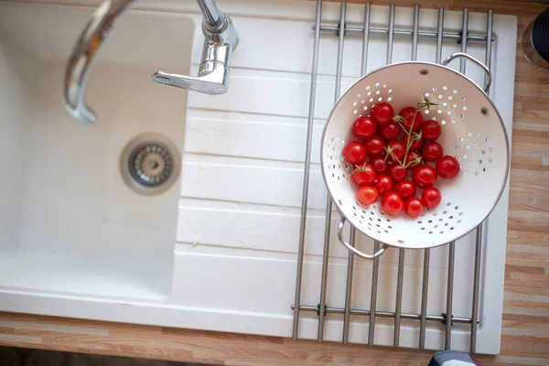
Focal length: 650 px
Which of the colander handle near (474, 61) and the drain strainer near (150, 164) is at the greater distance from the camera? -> drain strainer
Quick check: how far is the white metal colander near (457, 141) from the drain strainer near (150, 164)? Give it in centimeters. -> 47.6
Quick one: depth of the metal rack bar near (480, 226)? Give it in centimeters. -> 90.4
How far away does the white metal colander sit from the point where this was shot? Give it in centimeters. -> 86.6
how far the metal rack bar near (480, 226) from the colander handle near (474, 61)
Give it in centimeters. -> 23.5
